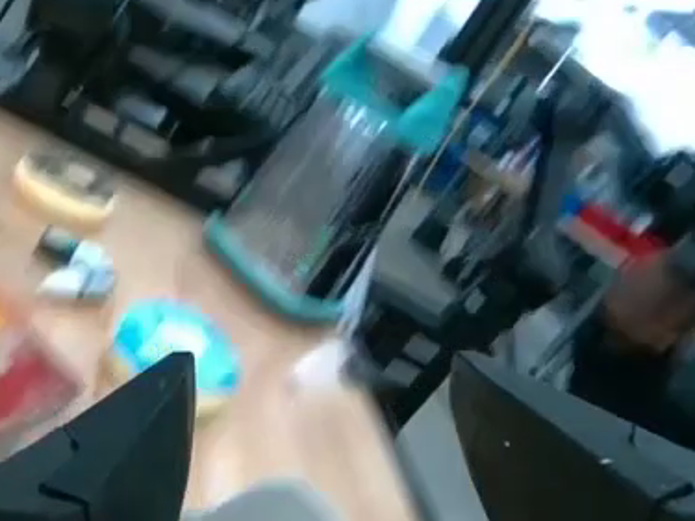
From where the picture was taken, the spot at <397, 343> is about 77cm away.
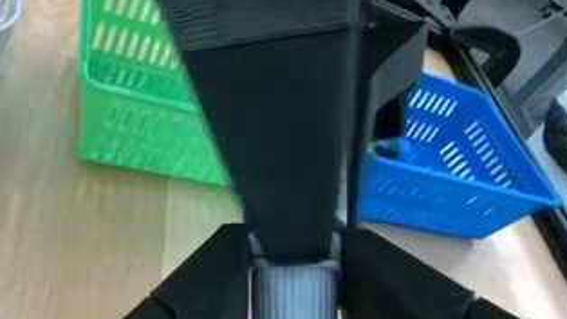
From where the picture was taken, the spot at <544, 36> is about 382cm away.
